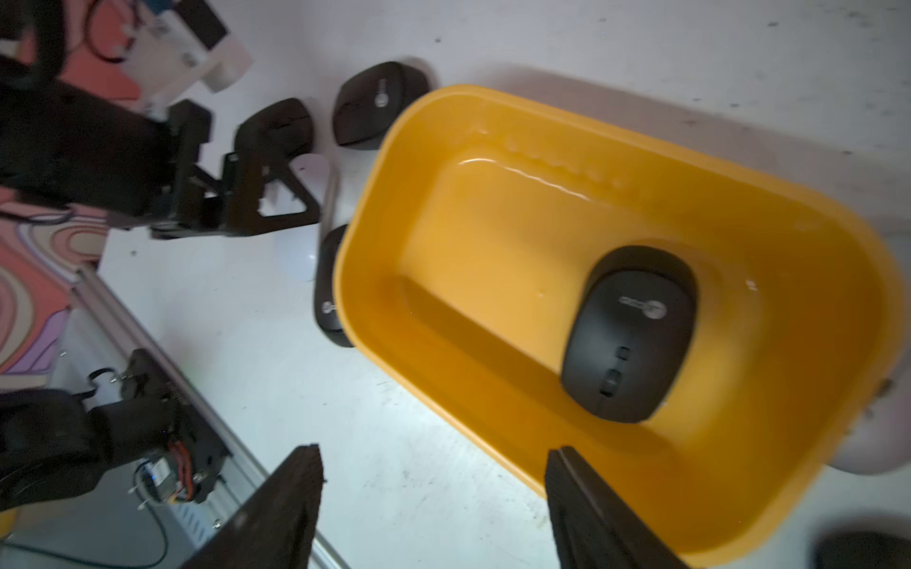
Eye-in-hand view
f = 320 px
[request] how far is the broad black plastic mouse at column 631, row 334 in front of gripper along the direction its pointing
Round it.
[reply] Roughly 8 centimeters
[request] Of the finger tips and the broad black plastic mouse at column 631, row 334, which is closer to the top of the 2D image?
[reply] The broad black plastic mouse at column 631, row 334
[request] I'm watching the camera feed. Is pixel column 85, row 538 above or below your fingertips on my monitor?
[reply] Below
